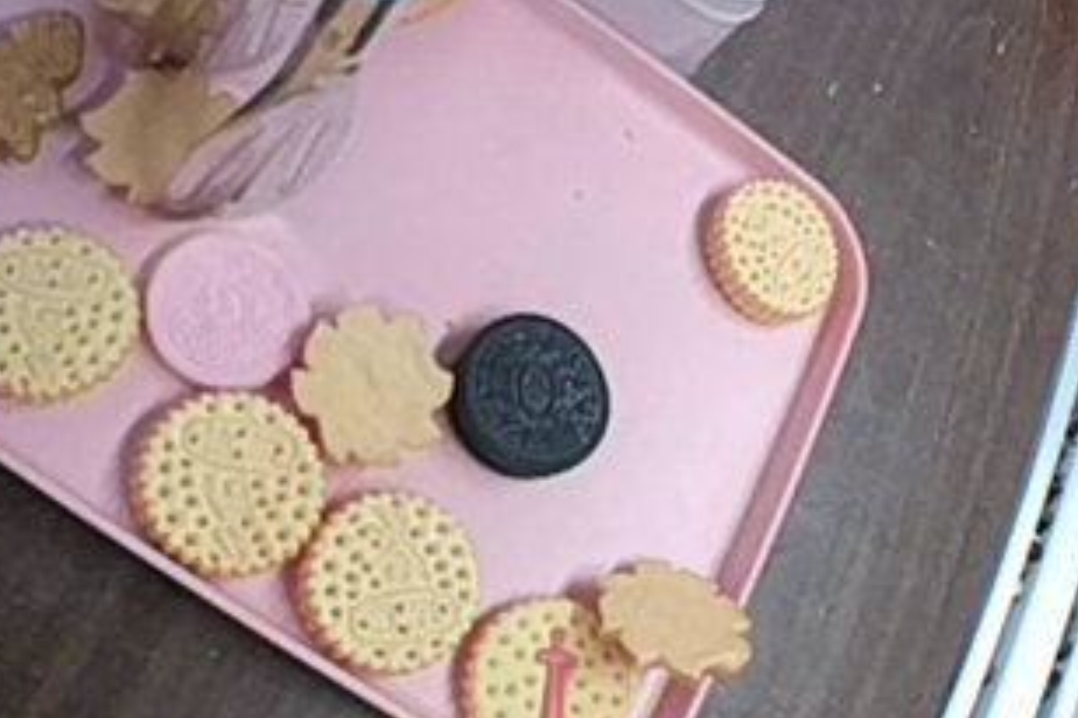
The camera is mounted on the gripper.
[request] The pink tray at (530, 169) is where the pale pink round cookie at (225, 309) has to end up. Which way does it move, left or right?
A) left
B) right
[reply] B) right
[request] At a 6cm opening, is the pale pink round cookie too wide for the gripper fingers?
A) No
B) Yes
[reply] A) No
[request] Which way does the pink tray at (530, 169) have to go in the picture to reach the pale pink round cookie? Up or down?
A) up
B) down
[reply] B) down
